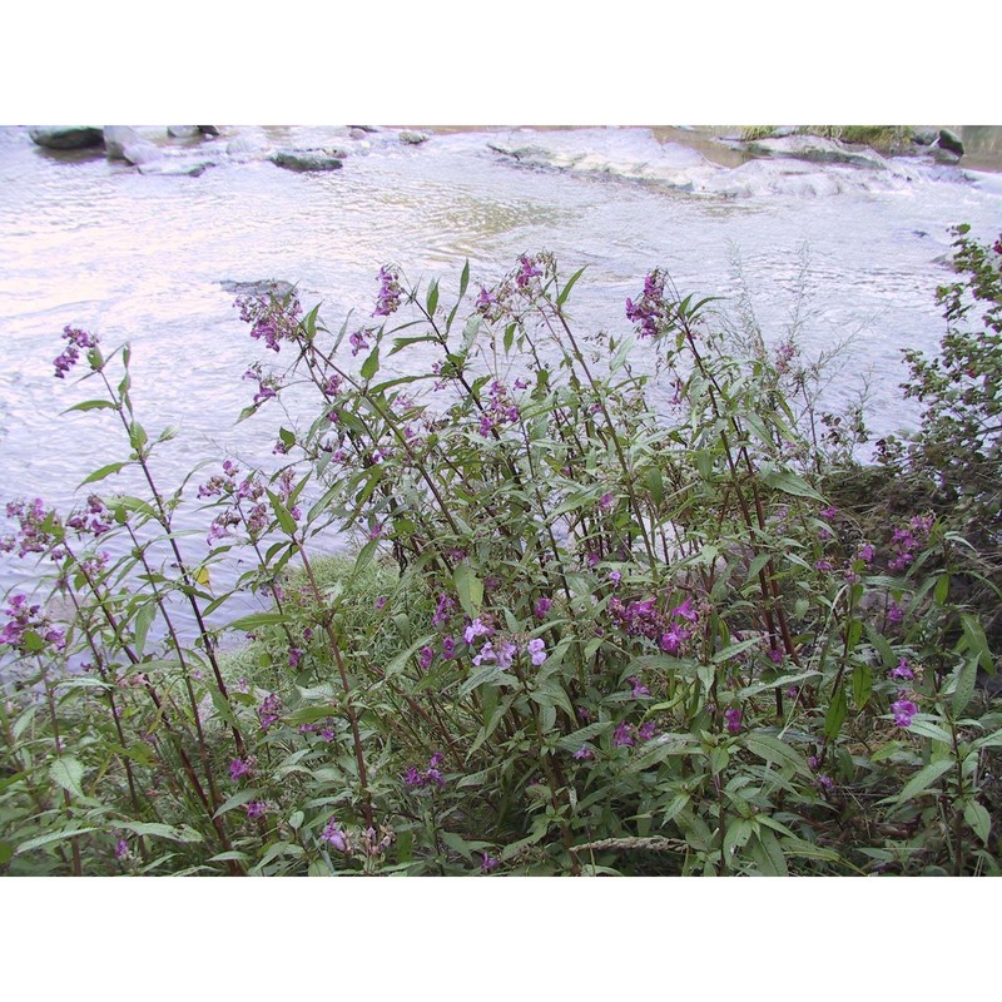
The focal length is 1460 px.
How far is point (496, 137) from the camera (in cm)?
285.7
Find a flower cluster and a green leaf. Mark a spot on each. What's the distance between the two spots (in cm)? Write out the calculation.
Flower cluster: at (650, 306), depth ≈ 215.2 cm
Green leaf: at (162, 831), depth ≈ 209.4 cm
Offset in the image plane ≈ 103.5 cm
Depth offset = 215.2 - 209.4 = 5.8 cm
Distance = √(offset in the image plane² + depth offset²) = √(103.5² + 5.8²) = 103.7 cm
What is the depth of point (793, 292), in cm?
303.6
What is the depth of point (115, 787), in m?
2.346
